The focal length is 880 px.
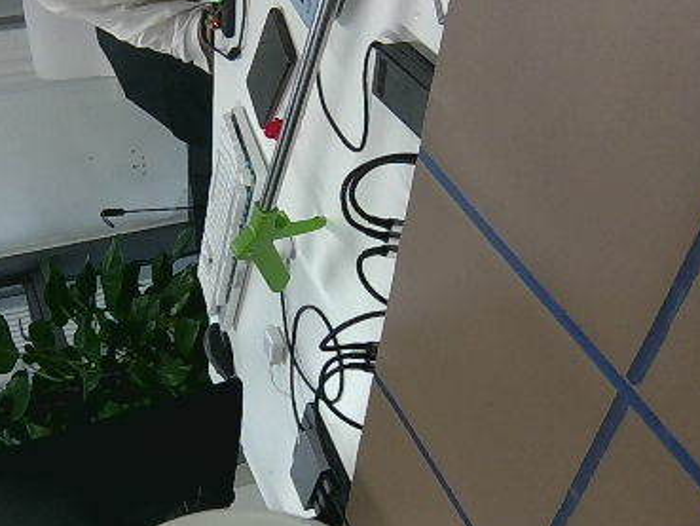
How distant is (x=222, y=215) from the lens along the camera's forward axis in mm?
1334

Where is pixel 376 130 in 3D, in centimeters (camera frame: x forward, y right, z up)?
(86.4, 2.5, 12.8)

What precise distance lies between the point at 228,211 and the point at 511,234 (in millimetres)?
780

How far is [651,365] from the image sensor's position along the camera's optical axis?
474 millimetres

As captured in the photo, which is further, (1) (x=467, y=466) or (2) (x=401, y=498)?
(2) (x=401, y=498)

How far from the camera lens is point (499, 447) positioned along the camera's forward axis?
0.630 metres

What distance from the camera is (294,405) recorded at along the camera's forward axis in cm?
126.2

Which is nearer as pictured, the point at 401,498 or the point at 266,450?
the point at 401,498

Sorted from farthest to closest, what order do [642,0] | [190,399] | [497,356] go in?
1. [190,399]
2. [497,356]
3. [642,0]

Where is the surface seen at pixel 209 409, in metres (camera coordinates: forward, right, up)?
(0.990, -0.160, -0.166)

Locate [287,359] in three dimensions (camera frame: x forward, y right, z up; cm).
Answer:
(126.5, -9.0, -14.0)

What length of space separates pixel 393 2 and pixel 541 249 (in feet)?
1.119

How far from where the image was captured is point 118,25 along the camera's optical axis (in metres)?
1.577

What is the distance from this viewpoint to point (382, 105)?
84.7cm

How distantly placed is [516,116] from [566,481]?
0.750 feet

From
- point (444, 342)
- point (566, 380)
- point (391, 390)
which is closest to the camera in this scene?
point (566, 380)

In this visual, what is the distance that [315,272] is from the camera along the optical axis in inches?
42.93

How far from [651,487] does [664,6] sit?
250 millimetres

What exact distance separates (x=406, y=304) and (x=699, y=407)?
0.301 m

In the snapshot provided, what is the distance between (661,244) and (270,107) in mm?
709

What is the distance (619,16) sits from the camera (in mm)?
446

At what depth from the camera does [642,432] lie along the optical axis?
19.29 inches

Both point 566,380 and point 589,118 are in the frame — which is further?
point 566,380
